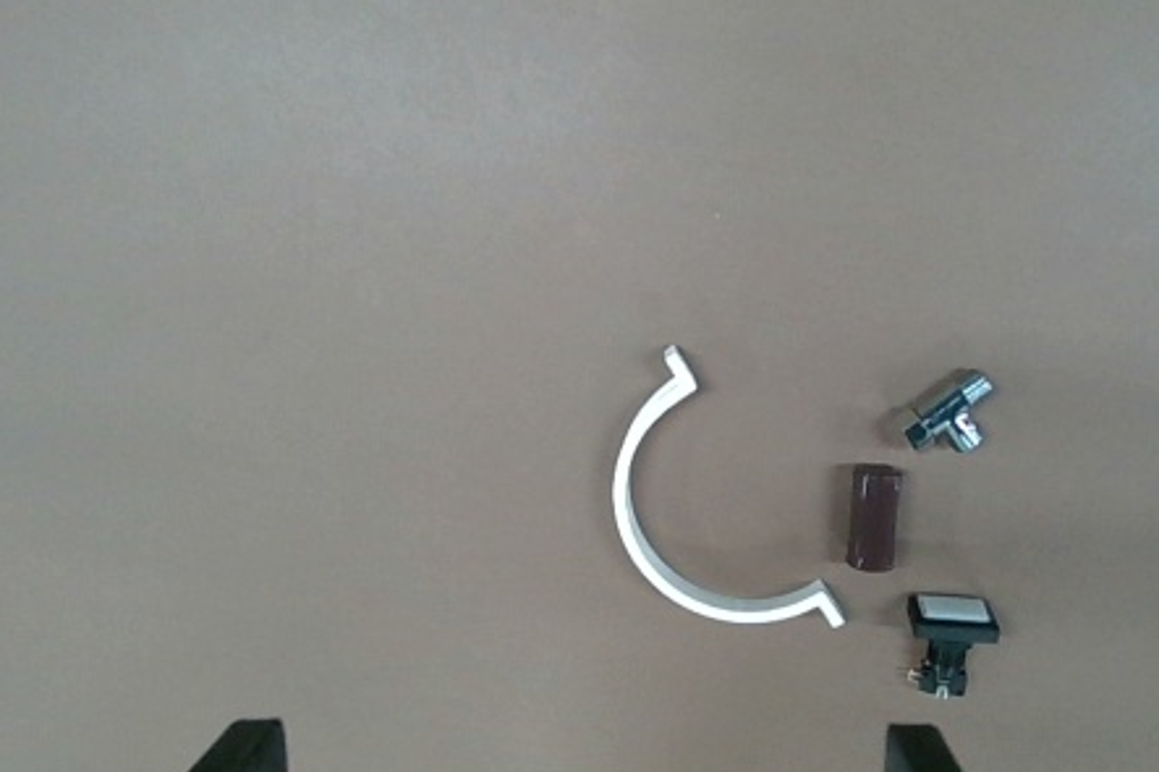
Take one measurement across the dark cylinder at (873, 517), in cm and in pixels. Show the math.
True size: about 6.5 cm
Endpoints: (868, 571), (879, 465)
Apparent size = sqrt((879 - 868)^2 + (571 - 465)^2) = 107 px
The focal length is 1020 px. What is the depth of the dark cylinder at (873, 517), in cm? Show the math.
Depth = focal length * true size / apparent size = 1020 * 6.5 / 107 = 62.0 cm
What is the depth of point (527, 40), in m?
0.597
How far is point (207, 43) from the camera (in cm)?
61.1
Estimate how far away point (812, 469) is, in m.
0.631
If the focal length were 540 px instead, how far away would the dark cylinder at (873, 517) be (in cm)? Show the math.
Depth = focal length * true size / apparent size = 540 * 6.5 / 107 = 32.8 cm
